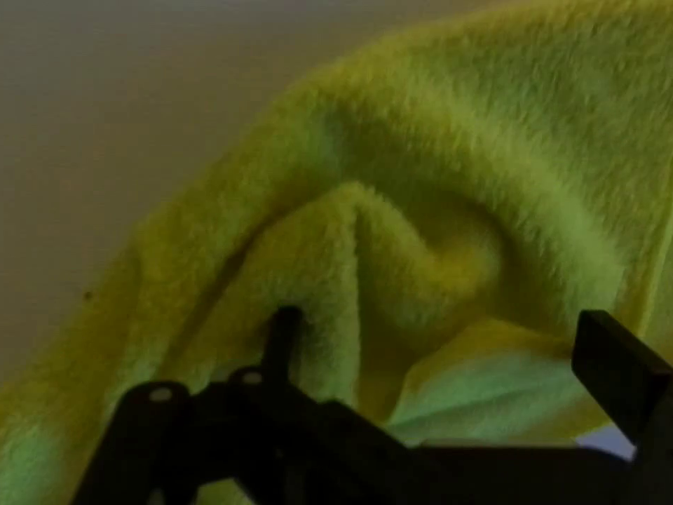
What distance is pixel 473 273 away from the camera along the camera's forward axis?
15.9 cm

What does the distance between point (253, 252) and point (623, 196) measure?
0.383 ft

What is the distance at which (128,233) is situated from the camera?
19.0cm

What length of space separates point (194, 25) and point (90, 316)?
0.331 feet

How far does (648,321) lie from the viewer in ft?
0.569

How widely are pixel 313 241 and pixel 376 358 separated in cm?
4.7

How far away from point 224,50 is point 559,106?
0.108 m

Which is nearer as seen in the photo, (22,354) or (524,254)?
(524,254)

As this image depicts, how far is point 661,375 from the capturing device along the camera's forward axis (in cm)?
12.1

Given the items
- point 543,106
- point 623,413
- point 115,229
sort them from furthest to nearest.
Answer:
point 115,229, point 543,106, point 623,413

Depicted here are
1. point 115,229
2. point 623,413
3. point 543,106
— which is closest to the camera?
point 623,413

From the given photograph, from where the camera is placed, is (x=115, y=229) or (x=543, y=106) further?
(x=115, y=229)

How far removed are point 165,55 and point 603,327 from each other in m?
0.160

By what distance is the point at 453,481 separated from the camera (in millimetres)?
76

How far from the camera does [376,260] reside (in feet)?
0.502

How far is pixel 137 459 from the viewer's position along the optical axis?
0.090 m

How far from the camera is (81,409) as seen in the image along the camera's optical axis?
0.543ft

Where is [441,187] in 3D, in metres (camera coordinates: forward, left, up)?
(0.153, -0.031, 0.019)

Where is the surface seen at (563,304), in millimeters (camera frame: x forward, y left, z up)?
(160, -71, -16)

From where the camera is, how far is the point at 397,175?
0.154m

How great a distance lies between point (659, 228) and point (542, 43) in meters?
0.071

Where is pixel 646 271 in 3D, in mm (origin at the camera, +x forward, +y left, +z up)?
(166, -101, -6)
